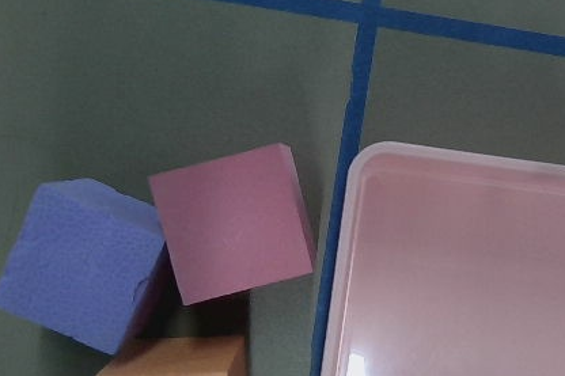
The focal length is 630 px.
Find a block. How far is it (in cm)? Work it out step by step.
Position in the image: (232, 215)
Edges: (168, 240), (303, 206)
Size in pixels = sqrt((303 - 168)^2 + (240 - 206)^2) = 139 px
Physical size: about 6.2 cm
Distance from the camera = focal length * physical size / size in pixels = 630 * 6.2 / 139 = 28.1 cm
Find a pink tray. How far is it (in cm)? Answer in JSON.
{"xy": [561, 369], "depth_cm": 35.4}
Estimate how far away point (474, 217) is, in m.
0.342
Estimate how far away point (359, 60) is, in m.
0.331
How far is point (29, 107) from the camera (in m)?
0.325
